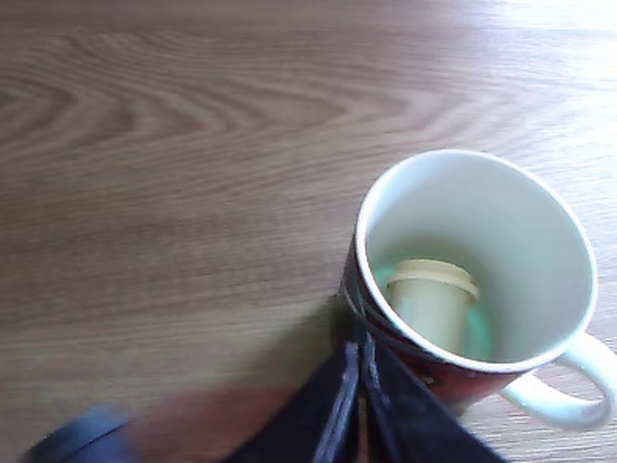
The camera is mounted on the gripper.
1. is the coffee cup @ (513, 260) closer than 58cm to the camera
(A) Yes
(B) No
(A)
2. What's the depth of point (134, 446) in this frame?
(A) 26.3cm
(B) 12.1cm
(A)
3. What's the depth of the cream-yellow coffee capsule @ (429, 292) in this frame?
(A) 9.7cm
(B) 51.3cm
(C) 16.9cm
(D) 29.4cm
(D)
